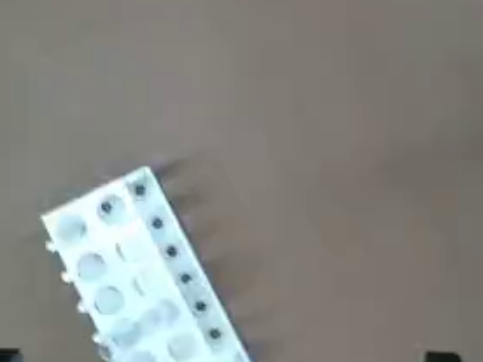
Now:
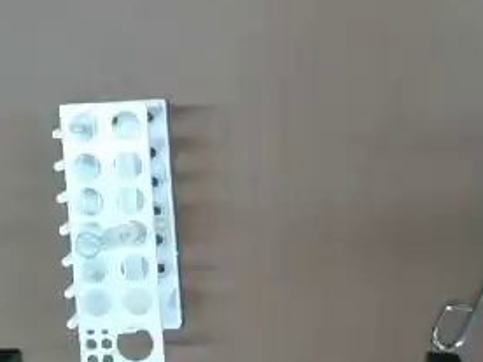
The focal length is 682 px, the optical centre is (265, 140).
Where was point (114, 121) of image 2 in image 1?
[104, 209]
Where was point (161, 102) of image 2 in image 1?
[145, 170]
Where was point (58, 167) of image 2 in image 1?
[66, 278]
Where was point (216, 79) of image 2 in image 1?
[189, 124]
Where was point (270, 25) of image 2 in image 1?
[218, 48]
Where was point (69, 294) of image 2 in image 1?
out of view
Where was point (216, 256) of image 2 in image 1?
[264, 298]
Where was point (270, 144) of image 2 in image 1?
[269, 165]
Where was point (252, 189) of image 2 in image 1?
[272, 217]
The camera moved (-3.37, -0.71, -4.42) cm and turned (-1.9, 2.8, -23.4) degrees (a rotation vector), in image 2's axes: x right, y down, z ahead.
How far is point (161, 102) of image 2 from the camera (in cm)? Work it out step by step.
Match in image 1: (145, 170)
Lens distortion: small
Corrected for the turn = (145, 170) rotated by (1.9, -2.8, 23.4) degrees = (114, 91)
Parallax in x = 114 − 161 = -47 px
Pixels from centre = 114 − 265 = -151 px
Depth = (focal length × move right − pixels from centre × move ahead) ÷ parallax = (682 × (-3.37) − (-151) × (-4.42)) ÷ (-47) = (-2298.34 − 667.42) ÷ (-47) = -2965.76 ÷ (-47) = 63.1 cm
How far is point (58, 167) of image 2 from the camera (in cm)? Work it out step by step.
Match in image 1: (66, 278)
Lens distortion: small
Corrected for the turn = (66, 278) rotated by (1.9, -2.8, 23.4) degrees = (-4, 159)
Parallax in x = -4 − 58 = -62 px
Pixels from centre = -4 − 265 = -269 px
Depth = (focal length × move right − pixels from centre × move ahead) ÷ parallax = (682 × (-3.37) − (-269) × (-4.42)) ÷ (-62) = (-2298.34 − 1188.98) ÷ (-62) = -3487.32 ÷ (-62) = 56.2 cm
